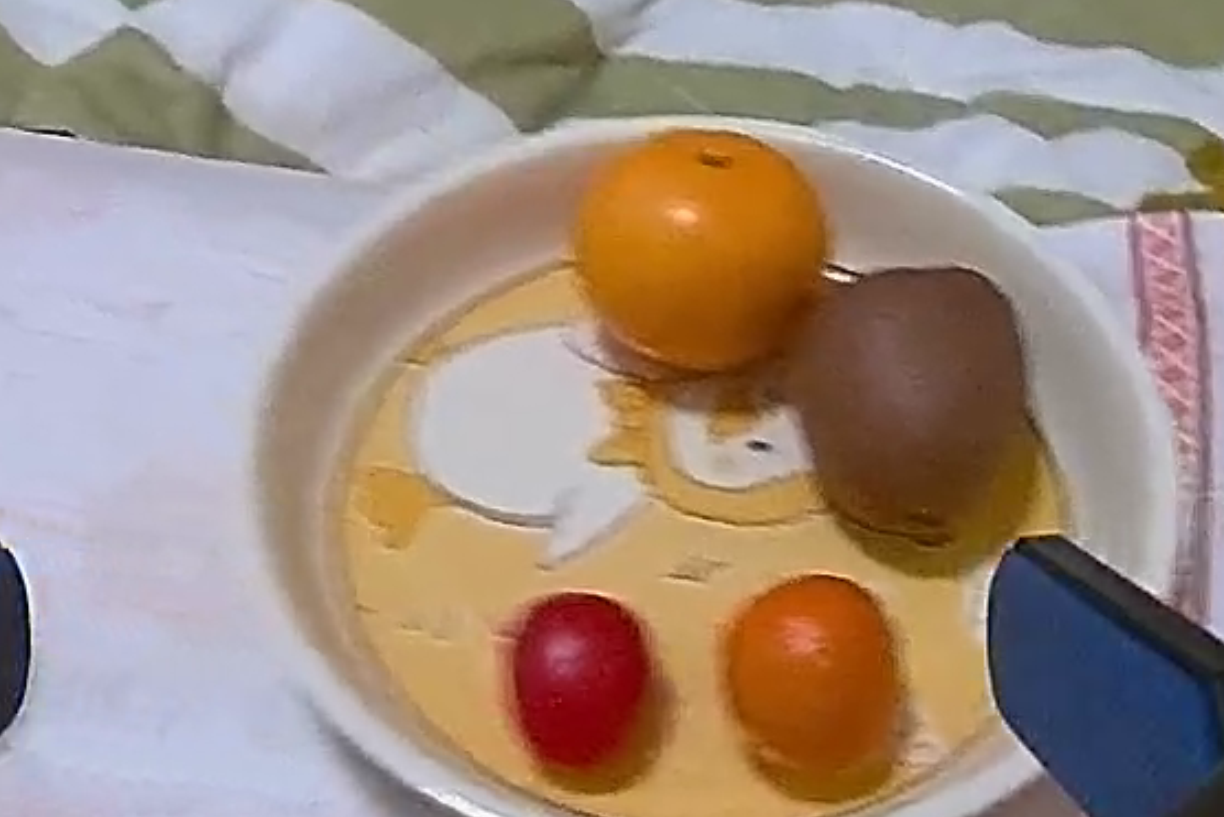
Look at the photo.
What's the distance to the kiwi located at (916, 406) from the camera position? about 0.330 m
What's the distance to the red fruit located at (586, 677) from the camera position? about 0.298 m
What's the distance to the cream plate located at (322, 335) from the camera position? about 0.369 m
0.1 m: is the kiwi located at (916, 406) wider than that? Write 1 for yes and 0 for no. 0
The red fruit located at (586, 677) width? about 0.027 m
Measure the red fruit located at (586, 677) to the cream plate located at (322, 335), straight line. about 0.107 m
